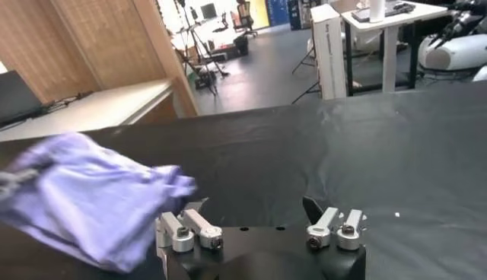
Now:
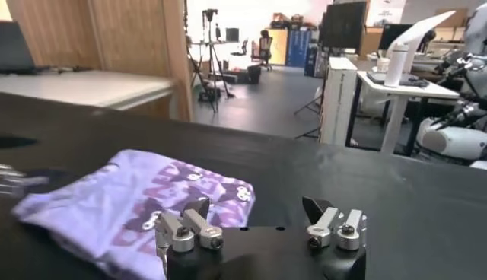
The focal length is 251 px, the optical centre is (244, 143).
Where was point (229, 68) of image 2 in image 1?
[216, 47]
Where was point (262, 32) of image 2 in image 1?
[238, 0]
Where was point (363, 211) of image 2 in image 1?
[365, 150]
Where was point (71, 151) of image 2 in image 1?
hidden
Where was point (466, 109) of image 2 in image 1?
[461, 18]
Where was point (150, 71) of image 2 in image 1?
[145, 77]
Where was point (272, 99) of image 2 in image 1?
[266, 65]
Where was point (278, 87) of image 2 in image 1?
[269, 51]
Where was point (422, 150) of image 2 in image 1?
[427, 71]
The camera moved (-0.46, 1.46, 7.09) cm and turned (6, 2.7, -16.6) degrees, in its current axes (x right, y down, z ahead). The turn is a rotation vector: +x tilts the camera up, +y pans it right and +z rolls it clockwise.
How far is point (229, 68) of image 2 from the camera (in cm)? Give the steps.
Same point in image 1: (216, 47)
Lens distortion: small
Without the rotation = (216, 47) rotated by (-6, -2.7, 16.6) degrees = (229, 70)
Disparity in y = 70 - 68 = 2 px, too small to triangulate
Estimated depth: about 543.0 cm
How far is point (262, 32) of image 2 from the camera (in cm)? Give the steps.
Same point in image 1: (238, 0)
Lens distortion: small
Without the rotation = (238, 0) rotated by (-6, -2.7, 16.6) degrees = (262, 35)
Disparity in y = 35 - 32 = 3 px, too small to triangulate
Estimated depth: about 621.8 cm
